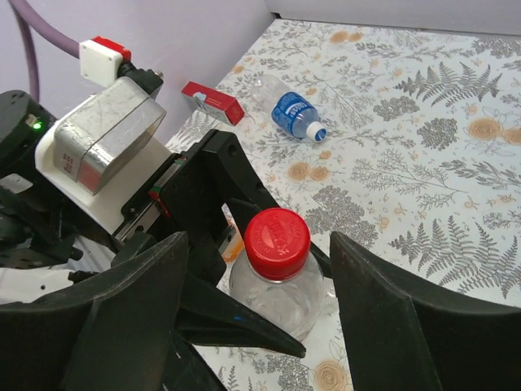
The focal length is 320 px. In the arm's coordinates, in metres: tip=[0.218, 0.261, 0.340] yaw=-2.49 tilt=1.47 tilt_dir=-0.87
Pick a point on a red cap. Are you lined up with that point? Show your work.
Red cap: pixel (277, 239)
Where the gripper would land, going straight down: (257, 240)
Gap right in the picture ≈ 0.009 m
Gap up in the picture ≈ -0.001 m
Picture right, in the arm's axes = (cos(yaw), sin(yaw)) = (cos(-2.49), sin(-2.49)) = (-0.795, -0.606)
Picture up, in the arm's axes = (-sin(yaw), cos(yaw)) = (0.606, -0.795)
Move = gap right × picture right + gap up × picture up = 0.009 × (-0.795, -0.606) + (-0.001) × (0.606, -0.795) = (-0.008, -0.005) m
New position = tip + move = (0.218, 0.261) + (-0.008, -0.005) = (0.210, 0.256) m
Length of the move = √((-0.008)² + (-0.005)²) = 0.009 m
Lined up (within 0.02 m)? 0.009 < 0.02, so yes
